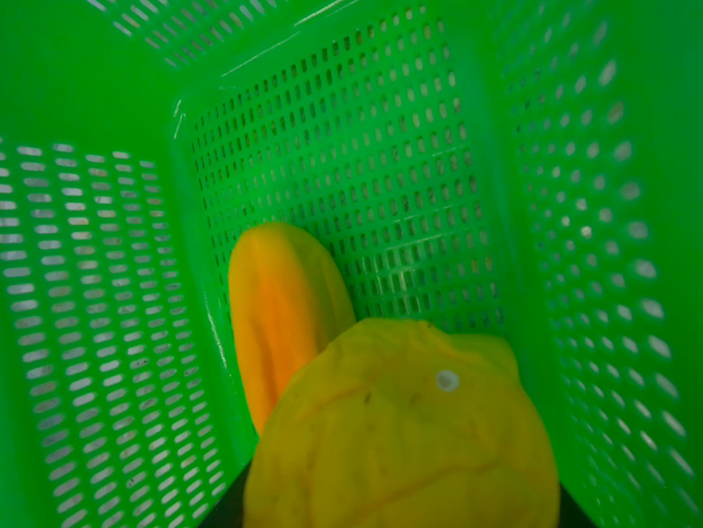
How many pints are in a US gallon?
eight pints
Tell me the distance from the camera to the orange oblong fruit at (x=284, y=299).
0.133 metres
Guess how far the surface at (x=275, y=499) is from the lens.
0.064 metres
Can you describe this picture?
A view down into a green plastic basket with slotted sides, showing an orange oblong fruit inside and a rounded dull yellow fruit close to the camera.
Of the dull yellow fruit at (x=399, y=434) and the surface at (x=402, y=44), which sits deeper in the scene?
the surface at (x=402, y=44)
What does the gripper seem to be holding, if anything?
a rounded dull yellow fruit
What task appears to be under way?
Fruit seems to be being put into or taken out of a basket.
